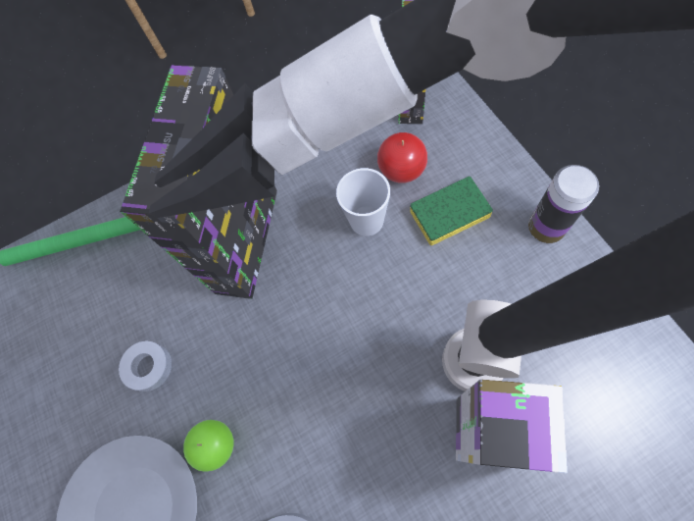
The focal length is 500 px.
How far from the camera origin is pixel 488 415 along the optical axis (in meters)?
0.457

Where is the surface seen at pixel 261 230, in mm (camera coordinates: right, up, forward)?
(-125, 45, 726)

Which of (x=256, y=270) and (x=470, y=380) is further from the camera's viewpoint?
(x=256, y=270)

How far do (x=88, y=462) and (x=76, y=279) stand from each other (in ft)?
0.881

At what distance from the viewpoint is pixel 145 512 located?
63.3 centimetres

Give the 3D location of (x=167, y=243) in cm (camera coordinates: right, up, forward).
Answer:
(-19.6, 1.8, 54.5)

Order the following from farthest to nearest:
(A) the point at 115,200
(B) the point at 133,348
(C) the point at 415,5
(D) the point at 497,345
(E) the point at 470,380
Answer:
(A) the point at 115,200 → (B) the point at 133,348 → (E) the point at 470,380 → (D) the point at 497,345 → (C) the point at 415,5

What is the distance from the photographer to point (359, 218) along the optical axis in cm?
66.4

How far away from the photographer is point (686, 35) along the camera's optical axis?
67.83 inches

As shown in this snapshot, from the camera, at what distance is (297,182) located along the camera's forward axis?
0.785 m

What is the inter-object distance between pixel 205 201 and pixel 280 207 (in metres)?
0.446

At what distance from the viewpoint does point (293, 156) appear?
31.1 cm

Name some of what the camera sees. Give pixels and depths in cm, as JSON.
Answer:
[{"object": "cup", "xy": [364, 199], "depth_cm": 74.0}, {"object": "can", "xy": [563, 203], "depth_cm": 60.4}, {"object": "sponge", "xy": [450, 210], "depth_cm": 71.9}]

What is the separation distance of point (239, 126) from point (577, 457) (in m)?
0.560

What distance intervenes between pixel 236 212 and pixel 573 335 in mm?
414

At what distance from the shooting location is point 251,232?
685mm

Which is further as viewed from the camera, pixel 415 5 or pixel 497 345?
pixel 497 345

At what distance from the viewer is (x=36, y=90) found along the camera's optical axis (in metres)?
1.896
